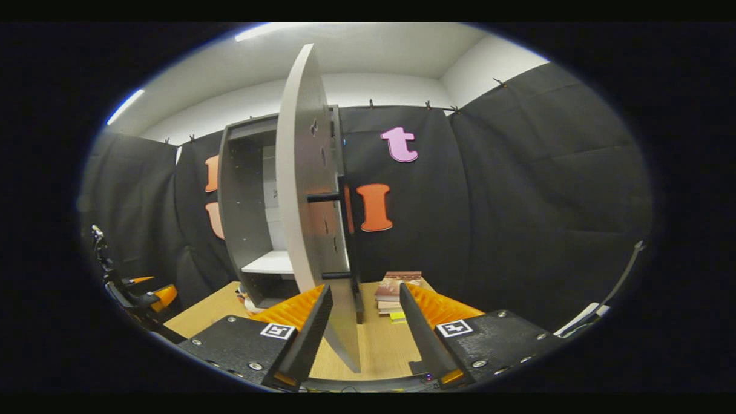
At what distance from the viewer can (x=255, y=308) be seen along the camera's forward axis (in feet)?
1.771

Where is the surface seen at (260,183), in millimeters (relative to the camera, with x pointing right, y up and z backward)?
(-531, 148, -790)

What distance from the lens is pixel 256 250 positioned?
69.3 cm

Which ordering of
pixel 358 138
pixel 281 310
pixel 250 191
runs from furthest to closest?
pixel 358 138, pixel 250 191, pixel 281 310

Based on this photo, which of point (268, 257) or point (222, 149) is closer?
point (222, 149)

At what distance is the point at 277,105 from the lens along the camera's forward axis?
1.038m

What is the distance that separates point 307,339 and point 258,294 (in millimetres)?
770

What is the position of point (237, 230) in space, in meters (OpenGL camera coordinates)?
(-0.508, -0.090, -0.570)

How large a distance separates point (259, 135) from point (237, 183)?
0.775 feet

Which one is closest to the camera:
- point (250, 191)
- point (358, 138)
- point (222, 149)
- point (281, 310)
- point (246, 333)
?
point (246, 333)

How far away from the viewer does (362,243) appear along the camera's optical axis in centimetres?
100.3

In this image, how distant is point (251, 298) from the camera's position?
1.750 ft

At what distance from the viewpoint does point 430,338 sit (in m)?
0.062

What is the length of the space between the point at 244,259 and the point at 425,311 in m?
0.733

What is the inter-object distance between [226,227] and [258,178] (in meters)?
0.366

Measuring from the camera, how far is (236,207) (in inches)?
23.01

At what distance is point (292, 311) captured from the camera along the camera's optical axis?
3.64 inches

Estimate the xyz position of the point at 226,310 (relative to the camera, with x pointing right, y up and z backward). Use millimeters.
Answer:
(-746, -595, -553)

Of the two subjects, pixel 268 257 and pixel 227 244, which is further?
pixel 268 257

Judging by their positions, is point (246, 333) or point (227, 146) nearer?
point (246, 333)

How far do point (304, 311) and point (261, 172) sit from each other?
2.968ft

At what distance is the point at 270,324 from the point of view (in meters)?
0.063

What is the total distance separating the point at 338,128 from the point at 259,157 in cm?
54.8
